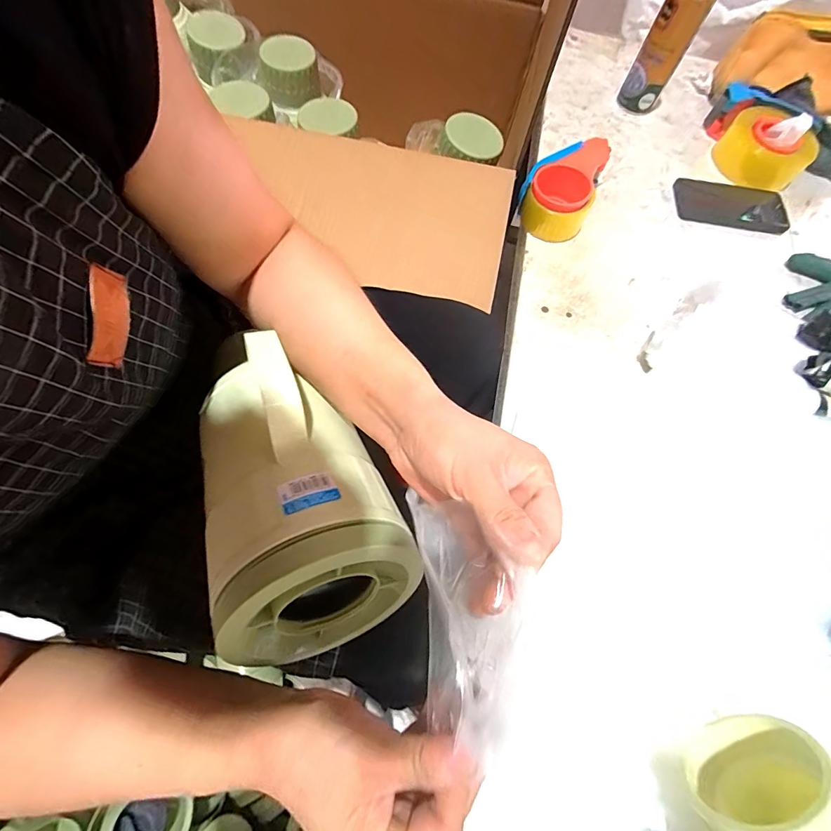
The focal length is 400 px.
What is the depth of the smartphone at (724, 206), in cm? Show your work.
Edge pixels: (673, 197), (787, 216)
Physical size across the view ~ 18.0 cm
Size in pixels = sqrt((787 - 673)**2 + (216 - 197)**2) = 116 px
Distance from the camera = focal length * physical size / size in pixels = 400 * 18.0 / 116 = 62.1 cm
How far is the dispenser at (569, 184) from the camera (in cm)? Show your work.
Edge pixels: (589, 138), (552, 243)
Physical size across the view ~ 15.7 cm
Size in pixels = sqrt((589 - 552)**2 + (243 - 138)**2) = 111 px
Distance from the camera = focal length * physical size / size in pixels = 400 * 15.7 / 111 = 56.6 cm
